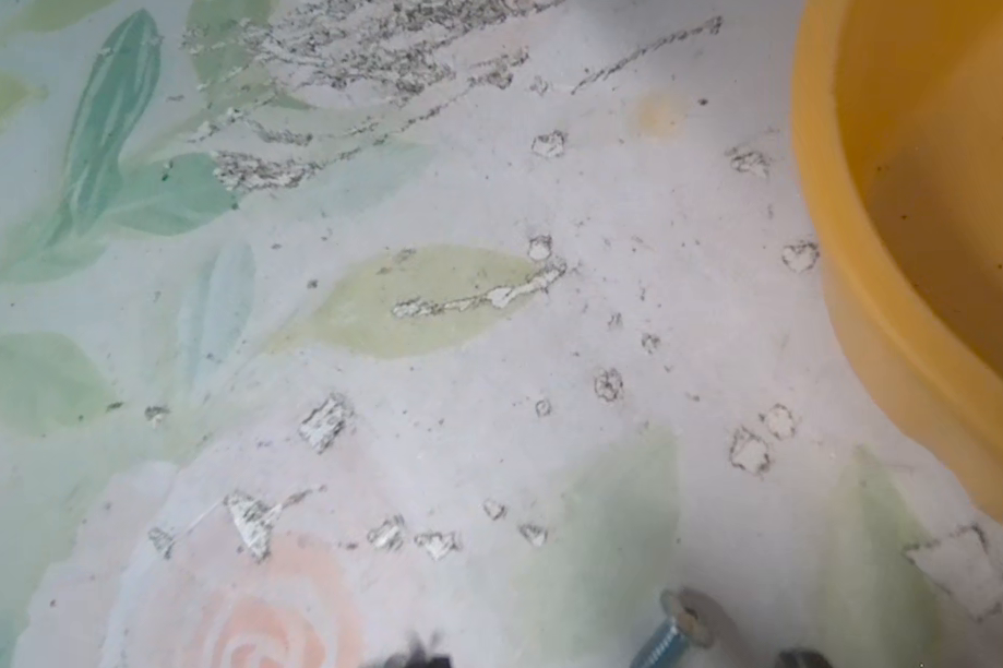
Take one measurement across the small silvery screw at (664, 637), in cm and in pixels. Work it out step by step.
True span ≈ 1.5 cm
Opposite edges: (629, 667), (695, 611)
Span in the image = √((695 - 629)² + (667 - 611)²) = 87 px
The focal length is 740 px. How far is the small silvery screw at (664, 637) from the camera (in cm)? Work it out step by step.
Depth = focal length · true span / span in the image = 740 · 1.5 / 87 = 12.8 cm
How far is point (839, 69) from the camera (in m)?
0.10
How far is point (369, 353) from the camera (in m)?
0.17
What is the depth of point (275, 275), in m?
0.18
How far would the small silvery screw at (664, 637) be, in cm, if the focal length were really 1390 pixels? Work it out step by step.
Depth = focal length · true span / span in the image = 1390 · 1.5 / 87 = 24.0 cm
